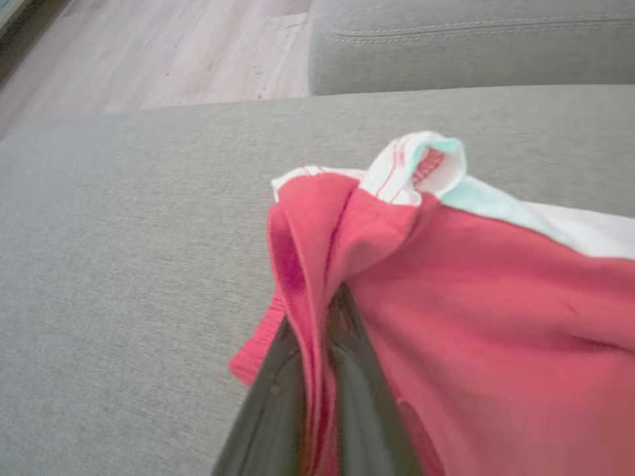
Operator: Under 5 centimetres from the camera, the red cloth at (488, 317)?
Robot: Nope.
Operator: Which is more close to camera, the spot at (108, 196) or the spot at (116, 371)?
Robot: The spot at (116, 371).
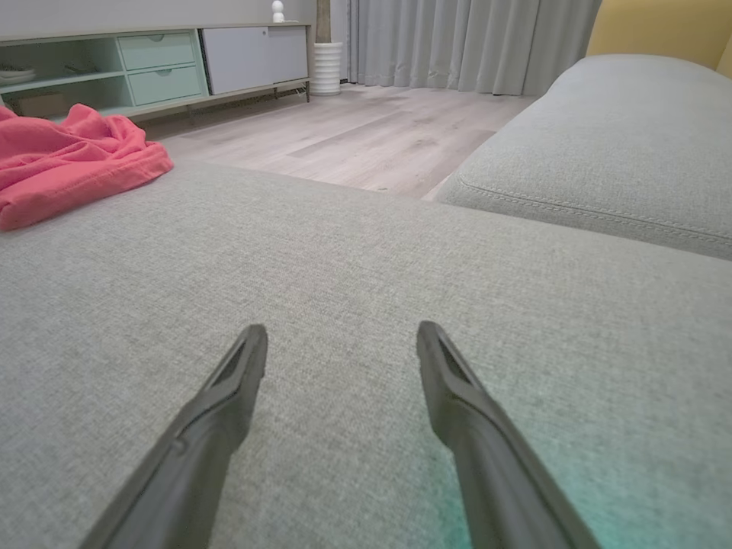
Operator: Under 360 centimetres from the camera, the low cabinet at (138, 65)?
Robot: Yep.
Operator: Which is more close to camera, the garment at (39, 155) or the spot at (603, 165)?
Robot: The garment at (39, 155).
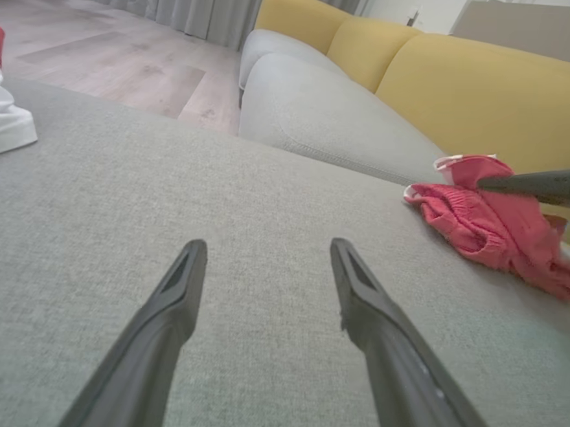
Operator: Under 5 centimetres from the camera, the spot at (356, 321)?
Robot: Nope.
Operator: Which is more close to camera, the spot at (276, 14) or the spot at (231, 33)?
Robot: The spot at (276, 14).
